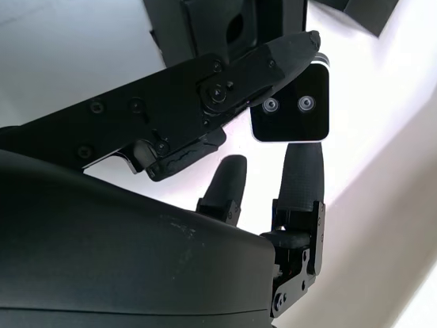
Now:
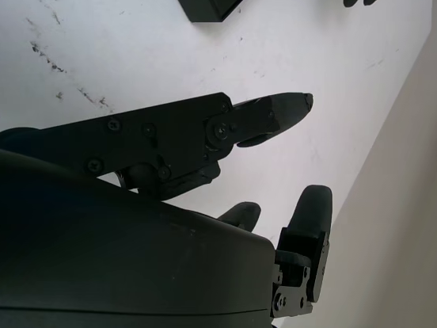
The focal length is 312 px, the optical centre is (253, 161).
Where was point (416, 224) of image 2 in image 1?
[355, 271]
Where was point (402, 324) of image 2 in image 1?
out of view
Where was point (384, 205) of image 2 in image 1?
[332, 245]
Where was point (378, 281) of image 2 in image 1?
[304, 316]
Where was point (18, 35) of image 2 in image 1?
out of view
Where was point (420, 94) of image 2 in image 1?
[400, 148]
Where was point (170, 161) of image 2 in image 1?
on the gripper
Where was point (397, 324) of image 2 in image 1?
out of view
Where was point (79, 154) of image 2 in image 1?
on the gripper
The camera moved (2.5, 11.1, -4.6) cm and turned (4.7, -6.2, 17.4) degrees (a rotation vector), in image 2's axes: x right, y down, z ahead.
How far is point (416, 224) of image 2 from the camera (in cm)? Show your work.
Match in image 1: (355, 271)
Lens distortion: small
Without the rotation = (355, 271) rotated by (-4.7, 6.2, -17.4) degrees = (432, 262)
Shift in y = 262 - 224 = 38 px
Pixels from centre = 262 - 161 = 101 px
Depth = (focal length · move down - pixels from centre · move ahead) / shift = (312 · 11.1 - 101 · (-4.6)) / 38 = (3463.2 - (-464.6)) / 38 = 3927.8 / 38 = 103.4 cm
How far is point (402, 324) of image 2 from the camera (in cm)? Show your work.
Match in image 1: out of view, so can't triangulate
Depth ≈ 87.9 cm
